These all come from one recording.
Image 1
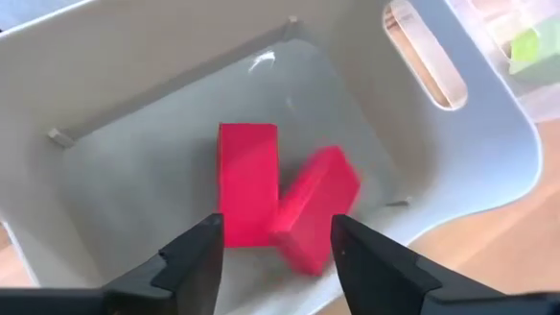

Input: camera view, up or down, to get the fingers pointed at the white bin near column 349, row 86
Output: up
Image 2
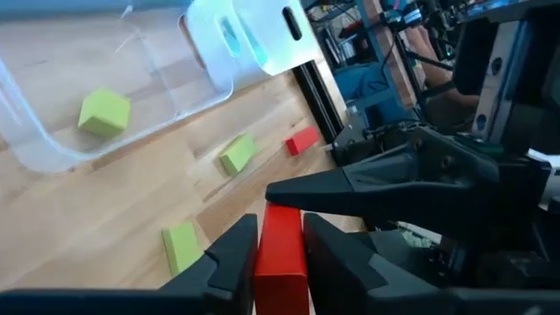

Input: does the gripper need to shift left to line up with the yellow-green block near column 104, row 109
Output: yes
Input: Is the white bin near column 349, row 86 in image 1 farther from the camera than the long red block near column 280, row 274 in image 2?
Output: yes
